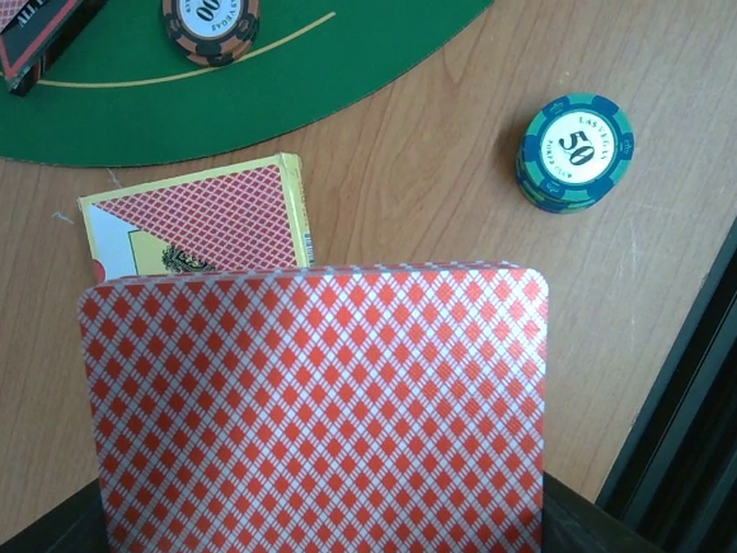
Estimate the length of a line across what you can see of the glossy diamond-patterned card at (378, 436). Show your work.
Real size ≈ 6.2 cm
Opposite edges: (95, 436), (541, 436)
Size in the image = 541 - 95 = 446 px
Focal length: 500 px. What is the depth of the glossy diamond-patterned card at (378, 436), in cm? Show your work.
Distance = focal length * real size / size in the image = 500 * 6.2 / 446 = 7.0 cm
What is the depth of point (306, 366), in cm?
6.7
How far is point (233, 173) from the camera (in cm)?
19.9
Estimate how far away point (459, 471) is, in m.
0.07
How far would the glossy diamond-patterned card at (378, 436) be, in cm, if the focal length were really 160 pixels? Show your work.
Distance = focal length * real size / size in the image = 160 * 6.2 / 446 = 2.2 cm
